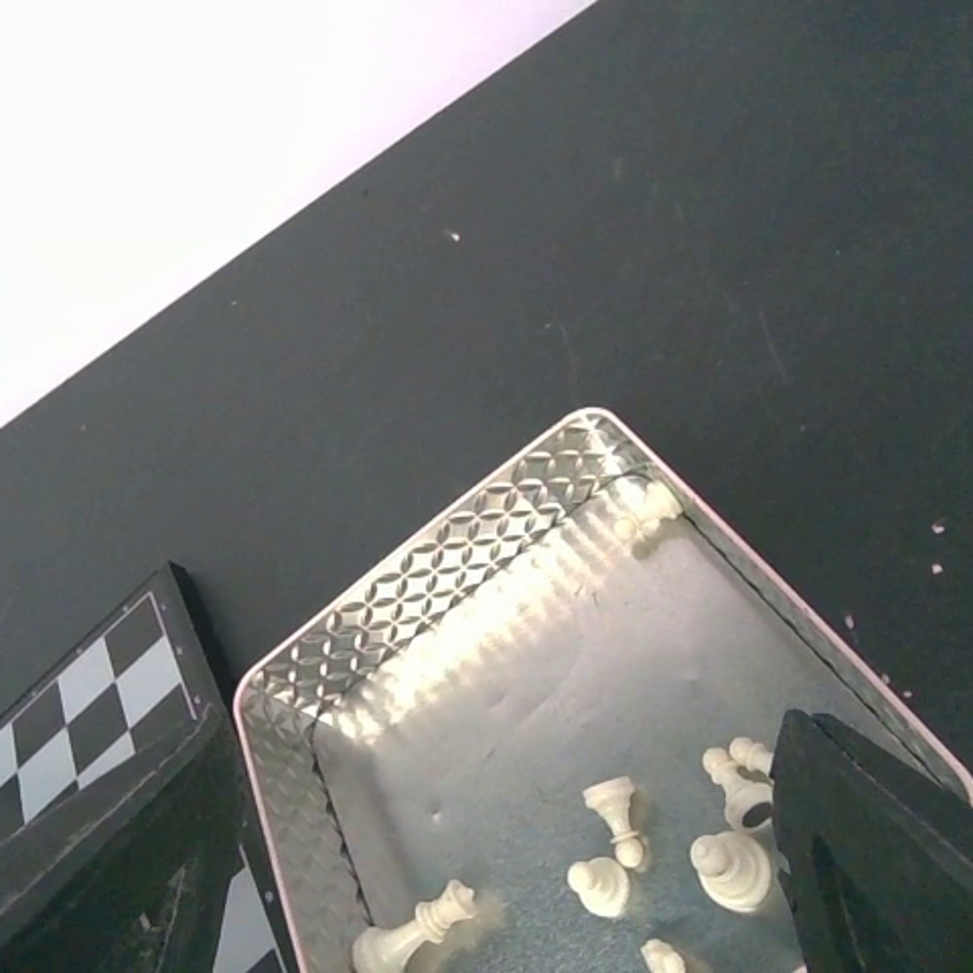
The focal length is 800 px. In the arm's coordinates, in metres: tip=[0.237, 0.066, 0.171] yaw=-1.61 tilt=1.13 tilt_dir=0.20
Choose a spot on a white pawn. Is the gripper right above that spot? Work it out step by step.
White pawn: at (605, 799)
Going straight down, the gripper lands at: (770, 923)
Gap right in the image ≈ -0.039 m
Gap up in the image ≈ 0.034 m
Image right, in the arm's axes = (cos(yaw), sin(yaw)) = (cos(-1.61), sin(-1.61)) = (-0.039, -0.999)
Image up, in the arm's axes = (-sin(yaw), cos(yaw)) = (0.999, -0.039)
Move = gap right · image right + gap up · image up = -0.039 · (-0.039, -0.999) + 0.034 · (0.999, -0.039) = (0.035, 0.038) m
Target = tip + move = (0.237, 0.066) + (0.035, 0.038) = (0.272, 0.104) m
Length of the move = √(0.035² + 0.038²) = 0.052 m
Lined up (within 0.02 m)? 0.052 ≥ 0.02, so no
